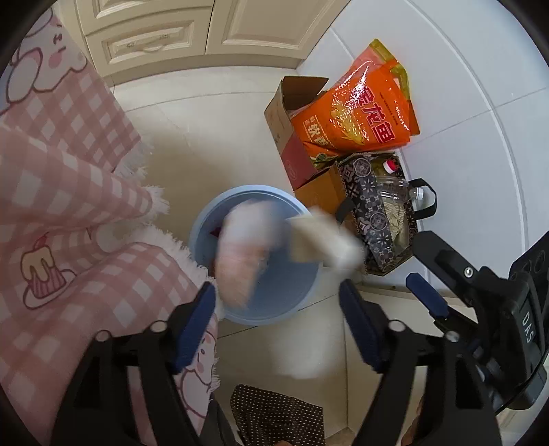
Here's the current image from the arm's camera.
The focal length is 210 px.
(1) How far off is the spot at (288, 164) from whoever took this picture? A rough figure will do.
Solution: Looks like 0.65 meters.
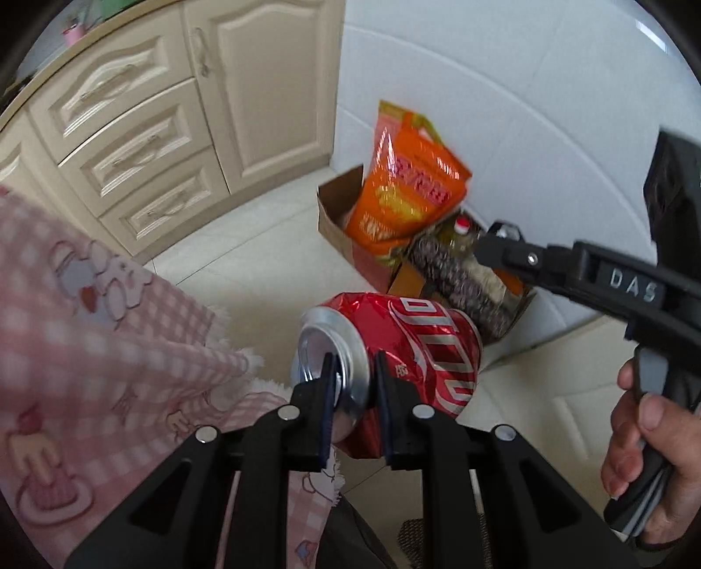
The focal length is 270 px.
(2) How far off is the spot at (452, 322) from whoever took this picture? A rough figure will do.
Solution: Looks like 0.14 meters.
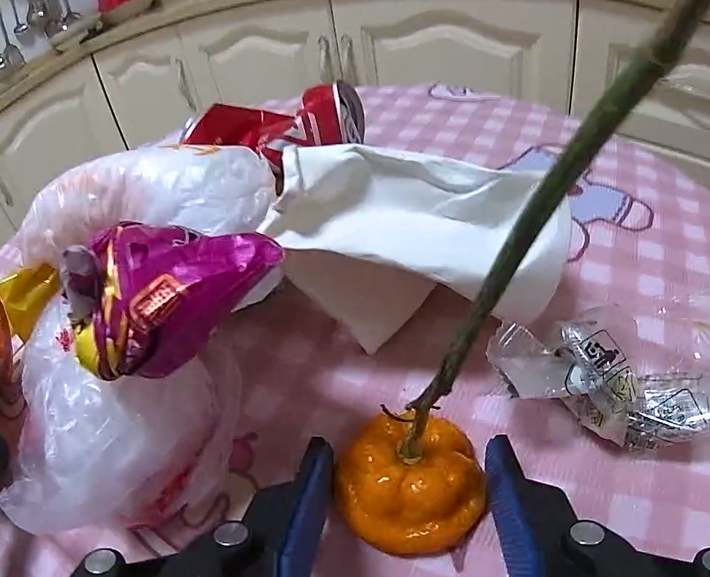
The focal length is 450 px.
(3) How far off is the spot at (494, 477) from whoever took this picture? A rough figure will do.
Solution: Looks like 0.10 meters.
